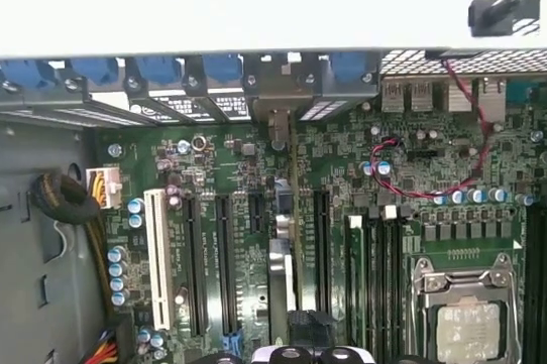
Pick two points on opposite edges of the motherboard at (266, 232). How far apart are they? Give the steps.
Physical span ≈ 27.4 cm
Edges: (106, 230), (525, 236)
Apparent span = √((525 − 106)² + (236 − 230)²) = 419 px
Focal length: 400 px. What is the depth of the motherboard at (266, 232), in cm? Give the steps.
Depth = focal length × physical span / apparent span = 400 × 27.4 / 419 = 26.2 cm
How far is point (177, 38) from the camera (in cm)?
9.6
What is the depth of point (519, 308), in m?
0.270
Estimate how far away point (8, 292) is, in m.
0.165
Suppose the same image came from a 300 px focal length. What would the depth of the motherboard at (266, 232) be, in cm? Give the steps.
Depth = focal length × physical span / apparent span = 300 × 27.4 / 419 = 19.6 cm
